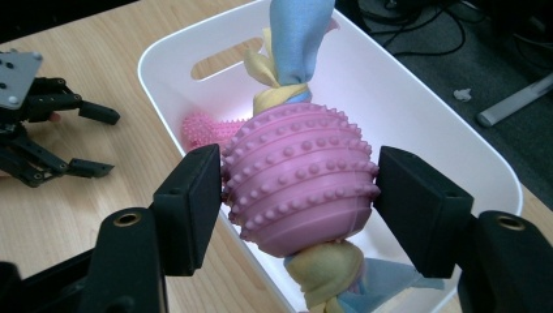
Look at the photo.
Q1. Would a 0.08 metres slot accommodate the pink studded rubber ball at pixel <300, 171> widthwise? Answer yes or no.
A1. Yes

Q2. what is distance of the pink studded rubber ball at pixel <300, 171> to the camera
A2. That's 0.082 metres.

